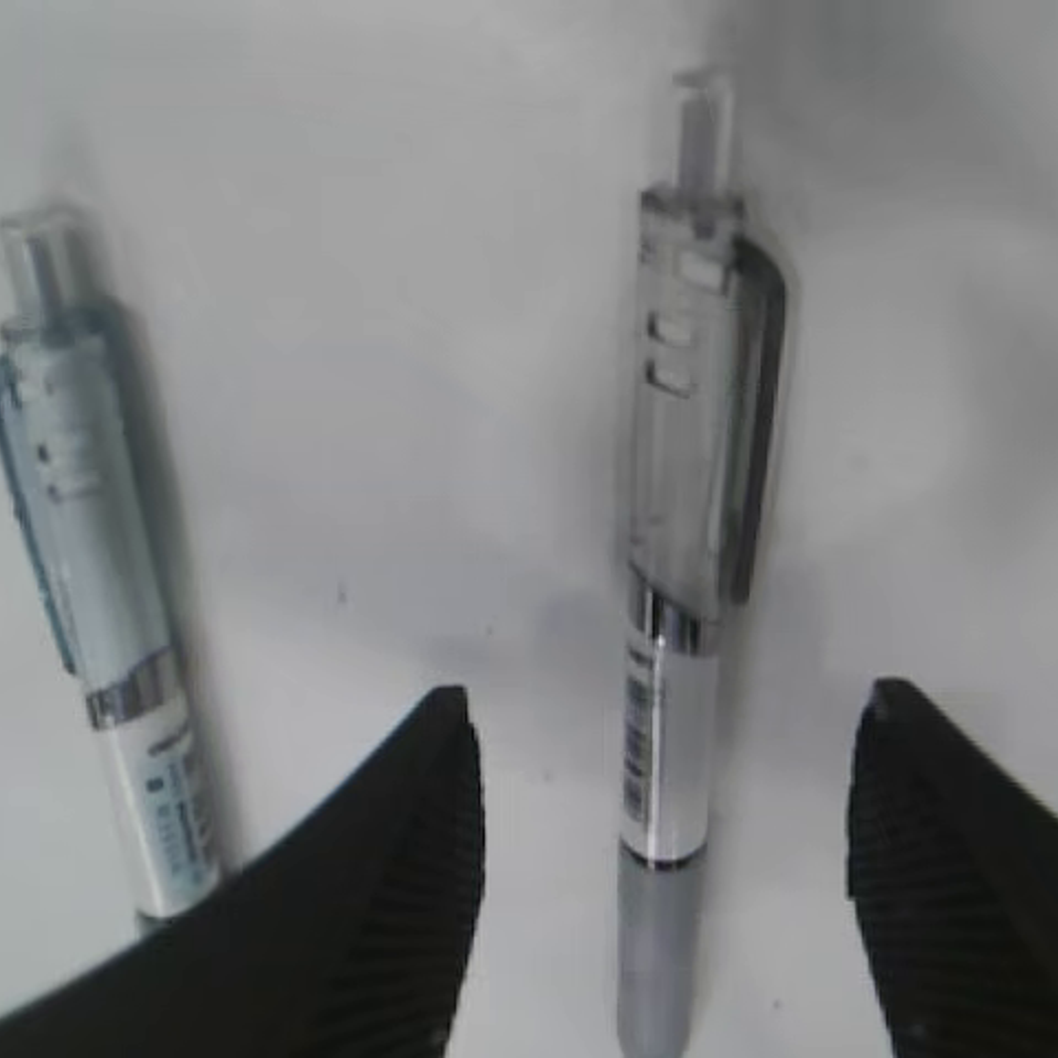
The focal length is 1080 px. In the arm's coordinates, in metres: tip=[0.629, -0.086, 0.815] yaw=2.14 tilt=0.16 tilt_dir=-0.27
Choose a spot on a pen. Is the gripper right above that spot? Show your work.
Pen: at (686, 664)
Spot straight below the gripper: (668, 655)
Error right in the picture ≈ 0.003 m
Error up in the picture ≈ -0.002 m
Picture right, in the arm's axes = (cos(yaw), sin(yaw)) = (cos(2.14), sin(2.14)) = (-0.539, 0.842)
Picture up, in the arm's axes = (-sin(yaw), cos(yaw)) = (-0.842, -0.539)
Move = error right * picture right + error up * picture up = 0.003 * (-0.539, 0.842) + (-0.002) * (-0.842, -0.539) = (0.000, 0.004) m
Target = tip + move = (0.629, -0.086) + (0.000, 0.004) = (0.629, -0.082) m
Length of the move = sqrt(0.000^2 + 0.004^2) = 0.004 m
Lined up (within 0.02 m)? 0.004 < 0.02, so yes
